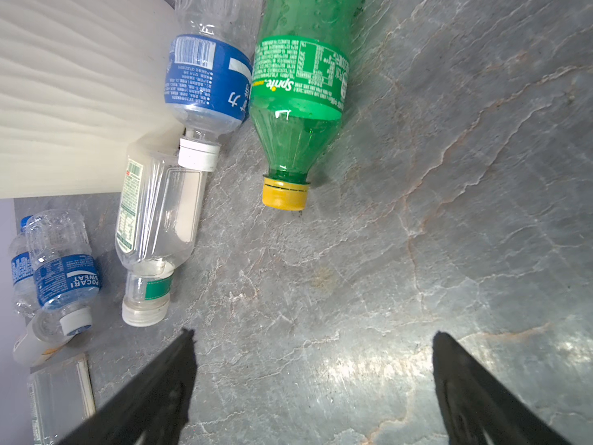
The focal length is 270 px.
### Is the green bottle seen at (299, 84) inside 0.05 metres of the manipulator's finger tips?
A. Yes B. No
B

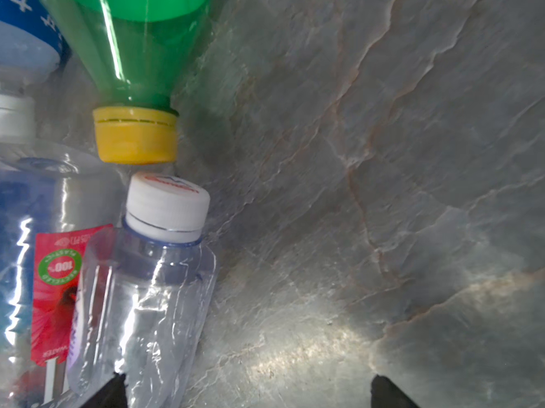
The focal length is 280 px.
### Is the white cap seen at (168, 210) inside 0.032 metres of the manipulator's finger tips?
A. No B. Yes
A

